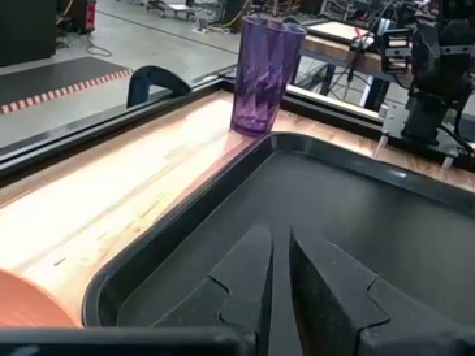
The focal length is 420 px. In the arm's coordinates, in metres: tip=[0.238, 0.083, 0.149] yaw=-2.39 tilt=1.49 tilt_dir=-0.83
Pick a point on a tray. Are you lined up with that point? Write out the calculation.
Tray: pixel (435, 243)
Going straight down, the gripper lands: below the image
Error right in the image ~ 0.229 m
Error up in the image ~ 0.292 m
Image right, in the arm's axes = (cos(yaw), sin(yaw)) = (cos(-2.39), sin(-2.39)) = (-0.731, -0.683)
Image up, in the arm's axes = (-sin(yaw), cos(yaw)) = (0.683, -0.731)
Move = error right * image right + error up * image up = 0.229 * (-0.731, -0.683) + 0.292 * (0.683, -0.731) = (0.032, -0.370) m
Target = tip + move = (0.238, 0.083) + (0.032, -0.370) = (0.270, -0.287) m
Distance to move = sqrt(0.032**2 + (-0.370)**2) = 0.371 m
Lined up (within 0.02 m)? 0.371 >= 0.02, so no
